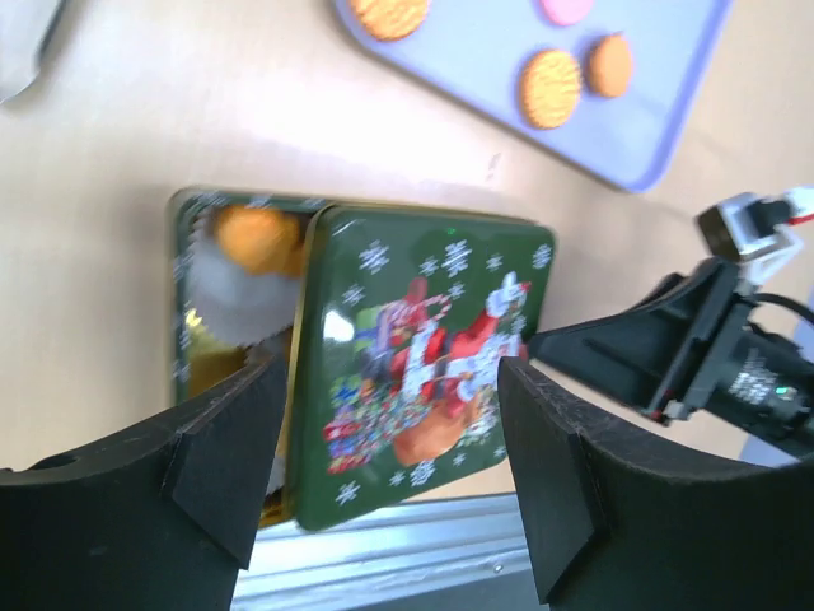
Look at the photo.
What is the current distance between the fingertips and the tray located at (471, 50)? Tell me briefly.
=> 228 millimetres.
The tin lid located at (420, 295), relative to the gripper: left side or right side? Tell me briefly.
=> Right, no doubt.
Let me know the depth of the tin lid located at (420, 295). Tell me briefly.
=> Close to 249 millimetres.
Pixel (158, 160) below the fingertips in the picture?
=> No.
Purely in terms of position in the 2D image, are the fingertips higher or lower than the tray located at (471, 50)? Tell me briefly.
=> The fingertips are lower in the 2D image.
